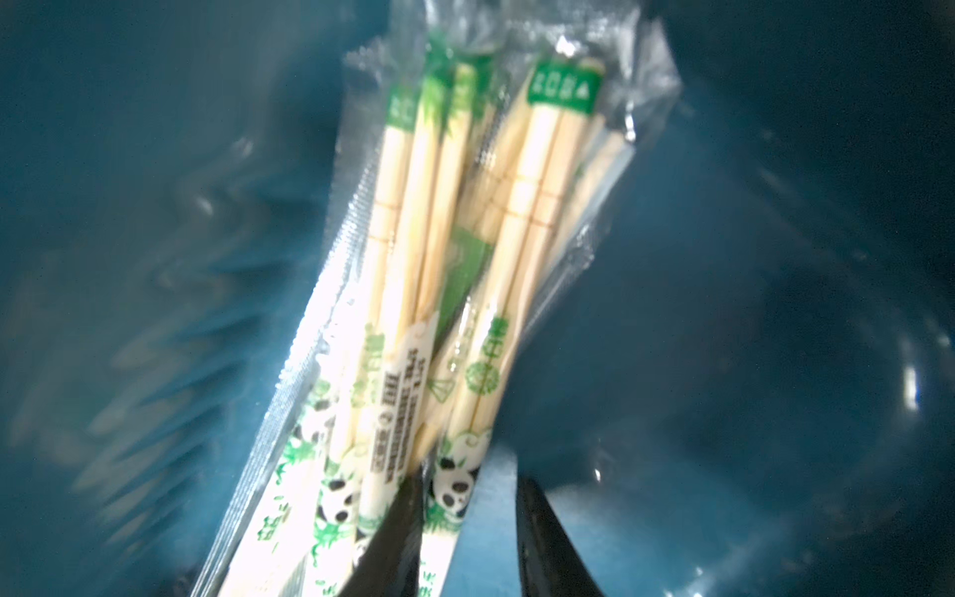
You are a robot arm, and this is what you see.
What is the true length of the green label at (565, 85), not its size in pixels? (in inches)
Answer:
~0.4 inches
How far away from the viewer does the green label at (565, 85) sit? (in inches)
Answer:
~2.2 inches
